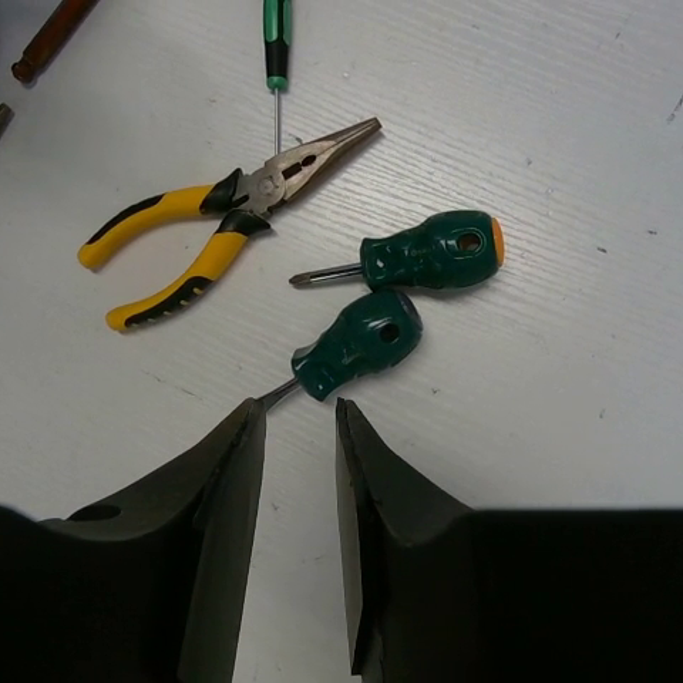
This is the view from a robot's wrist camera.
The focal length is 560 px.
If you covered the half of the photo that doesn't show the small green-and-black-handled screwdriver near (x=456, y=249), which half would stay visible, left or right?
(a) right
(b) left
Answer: (a)
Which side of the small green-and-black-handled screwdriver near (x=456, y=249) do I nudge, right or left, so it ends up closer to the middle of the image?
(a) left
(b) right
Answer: (b)
